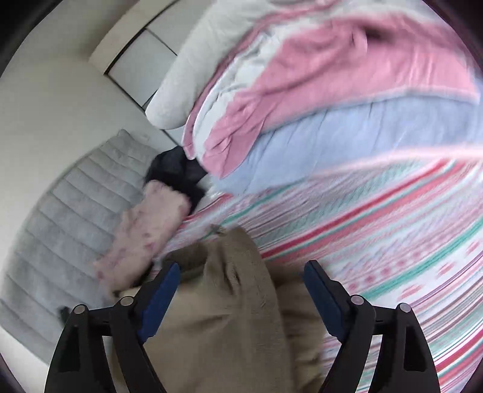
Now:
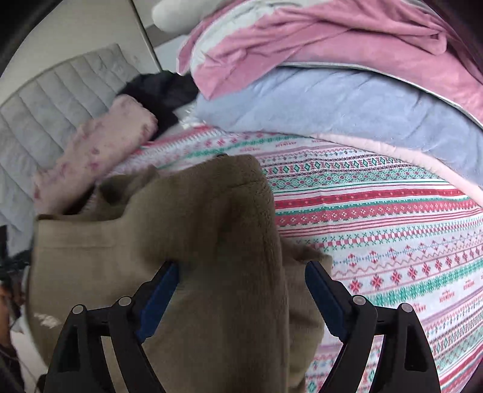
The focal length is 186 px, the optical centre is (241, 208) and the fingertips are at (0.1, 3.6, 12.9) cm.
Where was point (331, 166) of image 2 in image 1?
[325, 198]
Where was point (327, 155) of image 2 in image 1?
[321, 191]
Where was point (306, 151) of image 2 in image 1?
[304, 193]
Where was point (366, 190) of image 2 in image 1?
[355, 207]
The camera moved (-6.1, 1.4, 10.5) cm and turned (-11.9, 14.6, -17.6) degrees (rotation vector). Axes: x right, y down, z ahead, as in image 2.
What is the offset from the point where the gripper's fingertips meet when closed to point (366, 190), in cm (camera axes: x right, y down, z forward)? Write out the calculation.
In image 1: (355, 207)
Lens distortion: too large to triangulate
Depth ≈ 22.9 cm
Right of the camera ≈ 18.5 cm
Down from the camera ≈ -2.7 cm
Offset = (right, down, depth) − fingertips = (18.5, -2.7, 22.9) − (0.1, 3.6, 12.9) = (18.4, -6.3, 10.0) cm
Is that point where the fingertips would close? no
